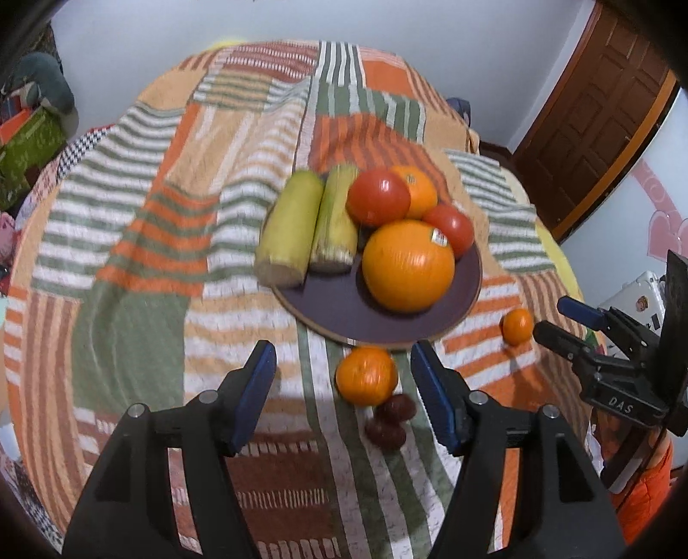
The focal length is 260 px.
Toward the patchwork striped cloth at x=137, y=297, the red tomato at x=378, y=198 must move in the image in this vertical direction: down.
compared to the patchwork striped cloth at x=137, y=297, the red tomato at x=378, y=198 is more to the right in this shot.
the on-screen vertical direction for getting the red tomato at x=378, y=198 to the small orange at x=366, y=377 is down
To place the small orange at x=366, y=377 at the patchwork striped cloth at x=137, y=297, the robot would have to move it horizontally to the left in the image.
